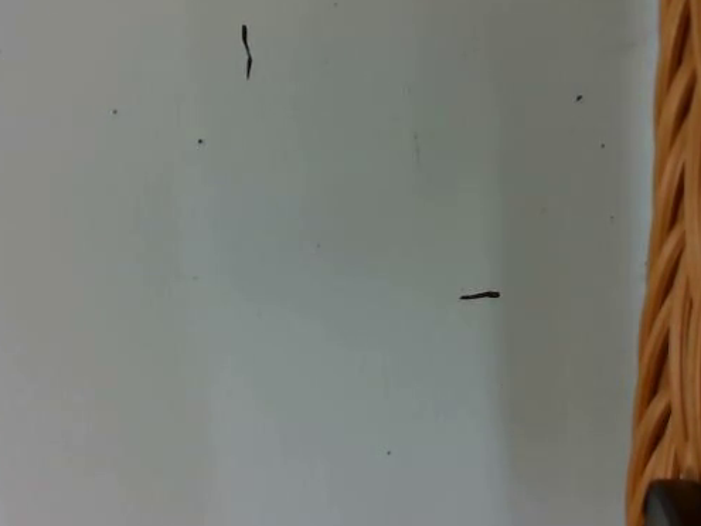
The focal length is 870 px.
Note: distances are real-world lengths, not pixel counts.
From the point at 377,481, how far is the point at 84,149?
5.02 inches

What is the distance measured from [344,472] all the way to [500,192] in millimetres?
99

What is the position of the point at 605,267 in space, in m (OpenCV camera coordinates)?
(0.086, 0.001, 0.289)

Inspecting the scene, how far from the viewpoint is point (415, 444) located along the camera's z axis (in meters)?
0.27

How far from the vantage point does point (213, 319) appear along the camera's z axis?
0.24m

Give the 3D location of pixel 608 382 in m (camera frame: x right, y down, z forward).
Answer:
(0.089, 0.041, 0.294)

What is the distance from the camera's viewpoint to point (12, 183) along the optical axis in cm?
21.8

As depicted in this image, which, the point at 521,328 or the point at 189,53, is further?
the point at 521,328

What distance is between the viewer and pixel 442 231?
0.860 ft

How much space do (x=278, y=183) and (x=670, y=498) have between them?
5.88 inches

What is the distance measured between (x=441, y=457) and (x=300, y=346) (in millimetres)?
61

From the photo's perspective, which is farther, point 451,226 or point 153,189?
point 451,226

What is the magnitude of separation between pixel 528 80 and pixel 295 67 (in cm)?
7.6

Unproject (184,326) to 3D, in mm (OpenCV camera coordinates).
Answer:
(-45, 17, 237)

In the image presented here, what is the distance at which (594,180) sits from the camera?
0.931 feet

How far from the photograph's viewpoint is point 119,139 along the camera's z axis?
0.23 metres

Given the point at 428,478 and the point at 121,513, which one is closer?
the point at 121,513

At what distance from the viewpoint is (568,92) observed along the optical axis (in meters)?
0.28

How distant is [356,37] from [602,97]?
0.09 m

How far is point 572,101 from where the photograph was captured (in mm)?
278

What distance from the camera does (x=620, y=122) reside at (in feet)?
0.93
